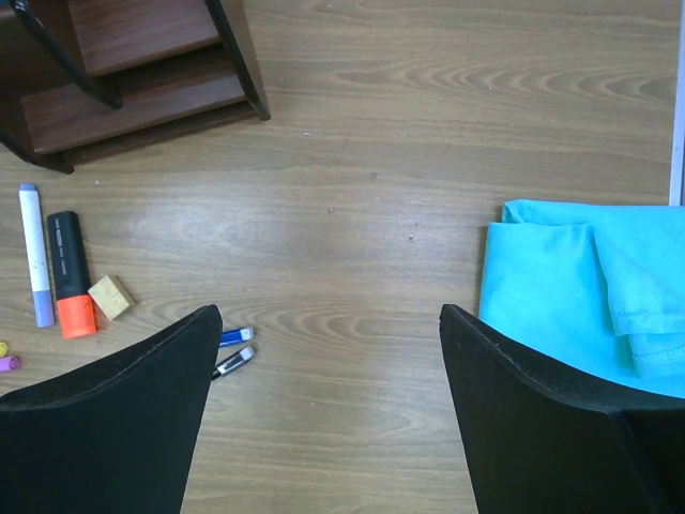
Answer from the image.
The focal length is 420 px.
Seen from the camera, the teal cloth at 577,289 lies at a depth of 0.32 m.
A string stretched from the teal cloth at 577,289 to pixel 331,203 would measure 0.20 m.
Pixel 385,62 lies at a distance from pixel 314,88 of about 0.06 m.
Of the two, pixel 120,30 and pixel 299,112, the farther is pixel 299,112.
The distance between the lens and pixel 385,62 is 0.36 m.
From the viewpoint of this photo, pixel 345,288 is 0.35 m away.
